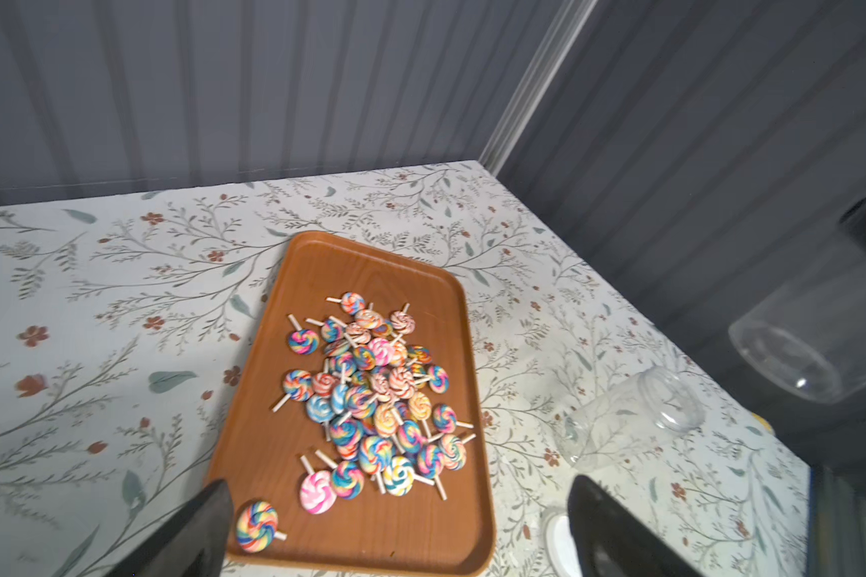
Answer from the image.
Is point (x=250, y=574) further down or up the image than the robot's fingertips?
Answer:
Down
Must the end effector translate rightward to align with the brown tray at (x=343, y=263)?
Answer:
Nope
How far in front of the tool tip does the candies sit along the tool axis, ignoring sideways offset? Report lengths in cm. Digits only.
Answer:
16.2
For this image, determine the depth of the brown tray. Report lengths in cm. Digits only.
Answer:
40.2
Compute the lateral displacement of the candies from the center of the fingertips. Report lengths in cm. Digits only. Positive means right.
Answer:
-2.0
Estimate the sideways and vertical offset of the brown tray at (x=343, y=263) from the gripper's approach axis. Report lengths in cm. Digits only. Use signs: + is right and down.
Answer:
[-6.4, 5.6]
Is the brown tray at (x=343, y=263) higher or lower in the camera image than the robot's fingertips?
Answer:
Higher
